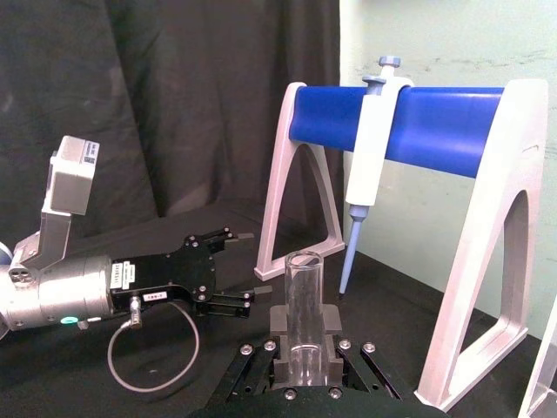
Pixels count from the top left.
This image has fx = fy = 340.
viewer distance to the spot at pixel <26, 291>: 28.1 centimeters
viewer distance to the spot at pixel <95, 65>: 59.6 centimeters
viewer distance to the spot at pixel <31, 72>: 55.4 centimeters
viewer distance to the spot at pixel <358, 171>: 32.3 centimeters
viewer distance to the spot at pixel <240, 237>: 39.4 centimeters
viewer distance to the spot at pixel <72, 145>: 23.5 centimeters
